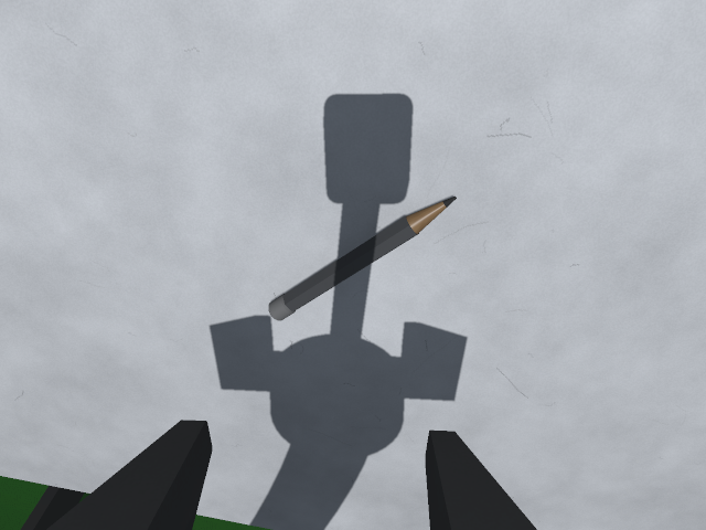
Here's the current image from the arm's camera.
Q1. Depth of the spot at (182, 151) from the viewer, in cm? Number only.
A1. 18.4

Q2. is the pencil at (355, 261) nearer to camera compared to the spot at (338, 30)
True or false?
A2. false

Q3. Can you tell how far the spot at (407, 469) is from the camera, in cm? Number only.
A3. 28.8

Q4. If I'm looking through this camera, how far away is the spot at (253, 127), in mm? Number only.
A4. 178

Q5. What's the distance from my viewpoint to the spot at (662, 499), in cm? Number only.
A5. 29.1

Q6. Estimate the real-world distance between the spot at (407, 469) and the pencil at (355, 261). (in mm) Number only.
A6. 162

